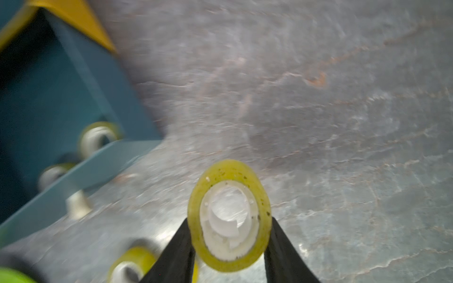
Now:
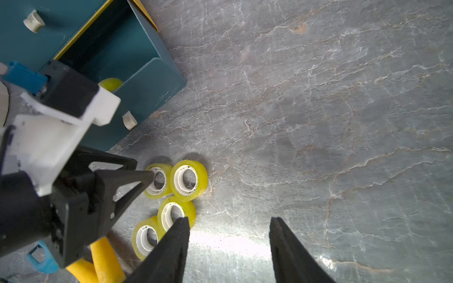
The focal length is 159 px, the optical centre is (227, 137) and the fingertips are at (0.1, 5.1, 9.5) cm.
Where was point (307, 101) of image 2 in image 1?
[323, 181]
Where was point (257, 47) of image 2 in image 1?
[261, 100]
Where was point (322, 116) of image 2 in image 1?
[341, 203]
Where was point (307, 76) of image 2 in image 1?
[325, 149]
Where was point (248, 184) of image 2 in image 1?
[250, 280]
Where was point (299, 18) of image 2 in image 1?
[317, 66]
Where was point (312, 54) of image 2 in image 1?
[333, 119]
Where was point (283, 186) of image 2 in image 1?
out of view
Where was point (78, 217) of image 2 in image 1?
out of view
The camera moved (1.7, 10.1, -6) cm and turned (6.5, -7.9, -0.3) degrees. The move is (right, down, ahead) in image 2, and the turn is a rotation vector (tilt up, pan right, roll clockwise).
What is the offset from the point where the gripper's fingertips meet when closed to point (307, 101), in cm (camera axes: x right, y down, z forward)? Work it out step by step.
Match in image 1: (323, 181)
Lens distortion: small
Corrected for the turn = (323, 181) rotated by (-6.5, 7.9, 0.3) degrees = (361, 208)
Disparity in y = 208 − 101 = 107 px
Pixels from centre = 208 − 137 = 71 px
Depth = (focal length × move down − pixels from centre × move ahead) ÷ disparity = (159 × 10.1 − 71 × (-6)) ÷ 107 = (1605.9 − (-426)) ÷ 107 = 2031.9 ÷ 107 = 19.0 cm
Right of the camera ≈ 9.5 cm
Down from the camera ≈ -4.1 cm
From the fingertips = (right, down, depth) − fingertips = (9.5, -4.1, 19.0) − (0.1, 5.1, 9.5) = (9.4, -9.2, 9.5) cm
If I closed now, would that point be between the fingertips? no
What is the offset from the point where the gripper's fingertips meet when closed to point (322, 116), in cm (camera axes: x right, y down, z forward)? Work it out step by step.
Match in image 1: (341, 203)
Lens distortion: small
Corrected for the turn = (341, 203) rotated by (-6.5, 7.9, 0.3) degrees = (387, 236)
Disparity in y = 236 − 116 = 120 px
Pixels from centre = 236 − 137 = 99 px
Depth = (focal length × move down − pixels from centre × move ahead) ÷ disparity = (159 × 10.1 − 99 × (-6)) ÷ 120 = (1605.9 − (-594)) ÷ 120 = 2199.9 ÷ 120 = 18.3 cm
Right of the camera = (x − centre x) × depth ÷ focal length = (322 − 227) × 18.3 ÷ 159 = 10.9 cm
Down from the camera = (y − centre y) × depth ÷ focal length = (116 − 137) × 18.3 ÷ 159 = -2.4 cm
From the fingertips = (right, down, depth) − fingertips = (10.9, -2.4, 18.3) − (0.1, 5.1, 9.5) = (10.8, -7.5, 8.8) cm
If I closed now, would that point be between the fingertips? no
